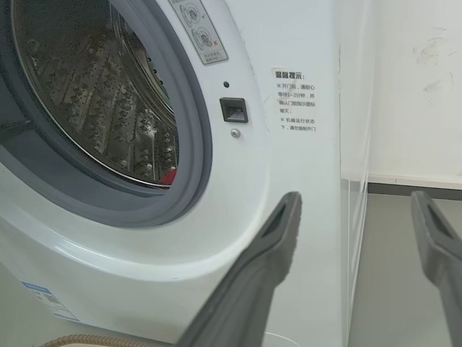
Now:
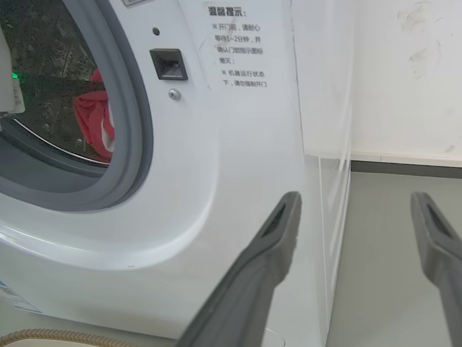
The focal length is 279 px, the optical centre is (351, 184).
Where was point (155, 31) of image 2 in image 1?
[226, 84]
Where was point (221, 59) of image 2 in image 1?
[281, 110]
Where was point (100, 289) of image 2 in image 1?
[142, 298]
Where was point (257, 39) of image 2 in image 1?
[311, 95]
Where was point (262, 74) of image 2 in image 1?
[312, 121]
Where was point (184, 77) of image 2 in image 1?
[245, 120]
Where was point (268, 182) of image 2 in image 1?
[309, 207]
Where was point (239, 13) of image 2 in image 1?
[299, 76]
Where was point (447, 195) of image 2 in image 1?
[460, 217]
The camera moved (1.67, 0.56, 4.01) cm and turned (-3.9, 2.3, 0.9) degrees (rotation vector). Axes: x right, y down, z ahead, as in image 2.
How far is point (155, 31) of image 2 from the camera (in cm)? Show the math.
In image 1: (226, 84)
Lens distortion: too large to triangulate
Depth ≈ 18.7 cm
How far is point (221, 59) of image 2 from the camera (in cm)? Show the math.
In image 1: (281, 110)
Lens distortion: small
Corrected for the turn = (281, 110) rotated by (3.9, -2.3, -0.9) degrees = (266, 90)
Parallax in x = 266 - 221 = 45 px
Pixels from centre = 266 - 351 = -85 px
Depth = (focal length · move right - pixels from centre · move ahead) / parallax = (279 · 1.67 - (-85) · 4.01) / 45 = (465.93 - (-340.85)) / 45 = 806.78 / 45 = 17.9 cm
